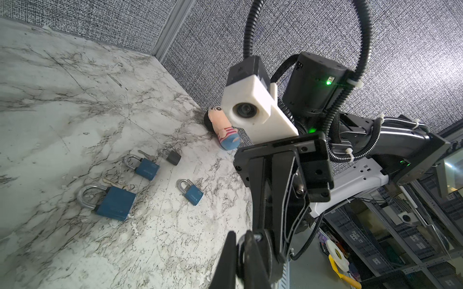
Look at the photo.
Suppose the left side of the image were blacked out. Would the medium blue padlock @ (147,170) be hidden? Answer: yes
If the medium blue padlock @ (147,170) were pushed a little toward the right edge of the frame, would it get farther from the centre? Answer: no
